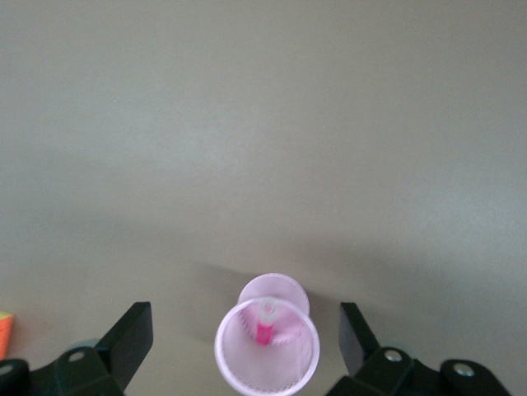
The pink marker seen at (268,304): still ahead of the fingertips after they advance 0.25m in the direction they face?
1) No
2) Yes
1) No
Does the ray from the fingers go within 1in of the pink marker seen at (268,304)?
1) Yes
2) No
2) No
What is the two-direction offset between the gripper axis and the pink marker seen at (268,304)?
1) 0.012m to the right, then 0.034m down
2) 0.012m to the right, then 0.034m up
1) 0.012m to the right, then 0.034m down
